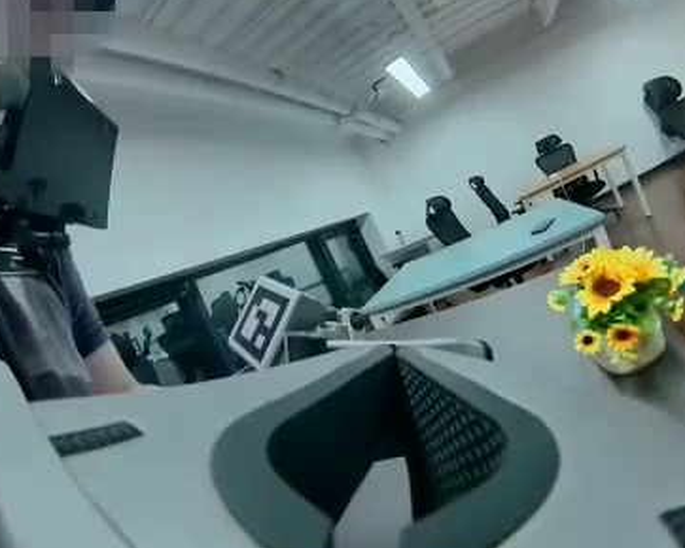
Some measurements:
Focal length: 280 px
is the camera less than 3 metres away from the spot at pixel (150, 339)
yes
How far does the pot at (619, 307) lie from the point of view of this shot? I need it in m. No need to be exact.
0.3 metres
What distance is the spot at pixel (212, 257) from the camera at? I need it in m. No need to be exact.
2.0 metres
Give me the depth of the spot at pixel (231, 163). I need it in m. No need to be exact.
2.3 metres
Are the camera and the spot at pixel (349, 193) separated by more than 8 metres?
no
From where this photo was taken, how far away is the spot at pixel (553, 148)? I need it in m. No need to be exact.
2.6 metres
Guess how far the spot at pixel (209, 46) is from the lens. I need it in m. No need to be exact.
1.3 metres
